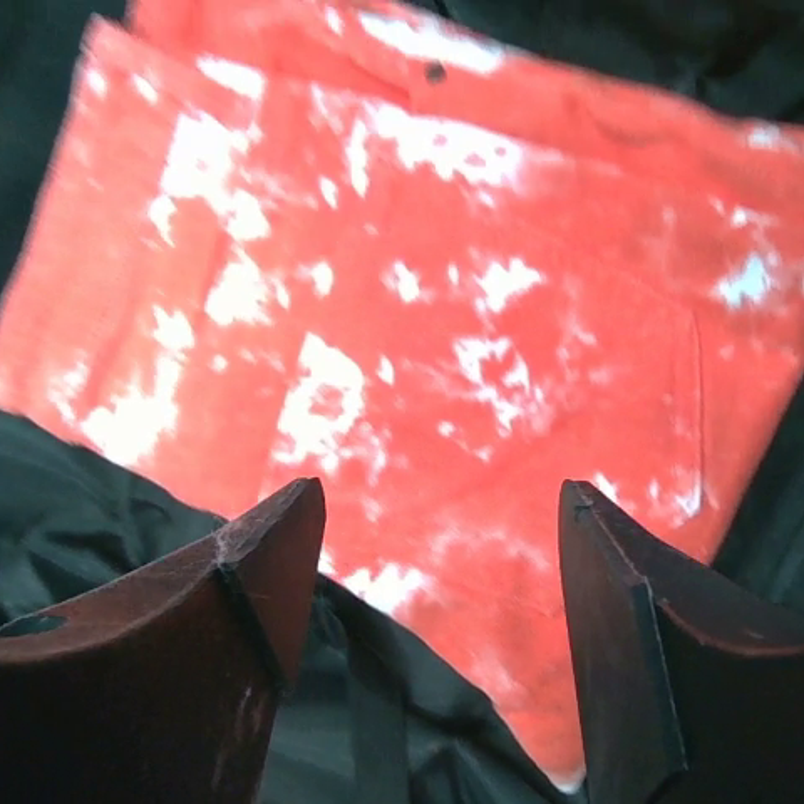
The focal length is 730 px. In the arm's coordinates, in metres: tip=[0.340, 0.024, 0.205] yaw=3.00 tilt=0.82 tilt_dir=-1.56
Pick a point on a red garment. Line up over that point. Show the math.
Red garment: pixel (350, 292)
Going straight down, the gripper lands at: (502, 432)
Error right in the picture ≈ -0.057 m
Error up in the picture ≈ 0.054 m
Picture right, in the arm's axes = (cos(yaw), sin(yaw)) = (cos(3.00), sin(3.00)) = (-0.990, 0.141)
Picture up, in the arm's axes = (-sin(yaw), cos(yaw)) = (-0.141, -0.990)
Move = error right · picture right + error up · picture up = -0.057 · (-0.990, 0.141) + 0.054 · (-0.141, -0.990) = (0.049, -0.061) m
New position = tip + move = (0.340, 0.024) + (0.049, -0.061) = (0.389, -0.037) m
Length of the move = √(0.049² + (-0.061)²) = 0.078 m
Already lined up (within 0.02 m)? 0.078 ≥ 0.02, so no
